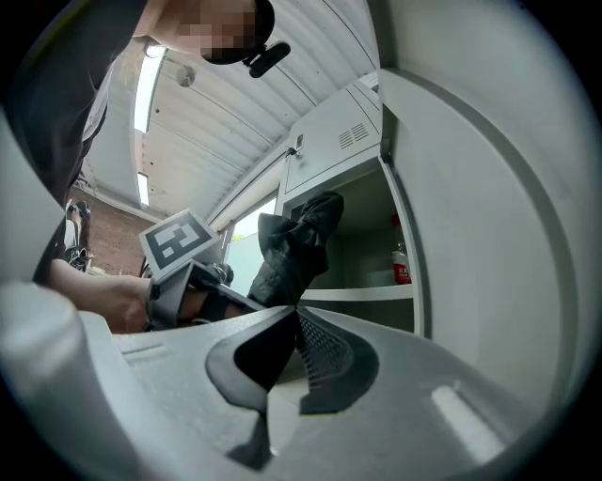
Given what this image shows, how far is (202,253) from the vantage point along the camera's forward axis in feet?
0.33

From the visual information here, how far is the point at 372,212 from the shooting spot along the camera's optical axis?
0.42m

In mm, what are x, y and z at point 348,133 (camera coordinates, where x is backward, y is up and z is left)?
(-281, 247, -113)

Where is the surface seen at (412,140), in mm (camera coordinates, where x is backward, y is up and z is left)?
(-111, 106, -121)

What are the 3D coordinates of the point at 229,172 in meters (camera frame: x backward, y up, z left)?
(-2.083, 1.096, 1.177)

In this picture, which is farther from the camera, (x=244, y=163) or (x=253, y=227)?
(x=253, y=227)

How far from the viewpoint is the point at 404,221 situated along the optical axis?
6.00 inches

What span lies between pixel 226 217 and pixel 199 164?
48.87 inches

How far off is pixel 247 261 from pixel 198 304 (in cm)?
215.9

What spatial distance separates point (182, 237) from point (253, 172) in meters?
2.07

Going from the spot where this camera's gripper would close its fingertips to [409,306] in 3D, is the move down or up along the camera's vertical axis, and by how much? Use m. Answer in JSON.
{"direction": "down", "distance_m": 0.175}

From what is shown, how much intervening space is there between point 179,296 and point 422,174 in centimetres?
23.7

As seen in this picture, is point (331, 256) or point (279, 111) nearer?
point (331, 256)

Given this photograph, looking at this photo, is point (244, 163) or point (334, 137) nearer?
point (334, 137)

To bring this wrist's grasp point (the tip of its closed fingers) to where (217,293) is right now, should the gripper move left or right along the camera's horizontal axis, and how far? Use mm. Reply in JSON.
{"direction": "left", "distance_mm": 61}

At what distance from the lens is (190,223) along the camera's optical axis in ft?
0.38

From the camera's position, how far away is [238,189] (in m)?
2.19

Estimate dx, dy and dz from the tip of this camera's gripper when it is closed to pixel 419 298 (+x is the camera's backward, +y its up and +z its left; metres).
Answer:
(-0.010, -0.010, -0.131)

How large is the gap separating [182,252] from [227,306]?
0.06 metres

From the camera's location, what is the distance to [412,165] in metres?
0.13

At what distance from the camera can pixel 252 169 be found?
1.87 meters

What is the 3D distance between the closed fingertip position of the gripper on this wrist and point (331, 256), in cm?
45.8

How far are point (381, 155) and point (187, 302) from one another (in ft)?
1.03

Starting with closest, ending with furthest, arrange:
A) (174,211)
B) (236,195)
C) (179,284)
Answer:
1. (179,284)
2. (236,195)
3. (174,211)

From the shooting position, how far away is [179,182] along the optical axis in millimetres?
2130

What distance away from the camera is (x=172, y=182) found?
6.886ft

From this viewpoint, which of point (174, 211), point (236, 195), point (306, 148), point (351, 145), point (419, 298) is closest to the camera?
point (419, 298)
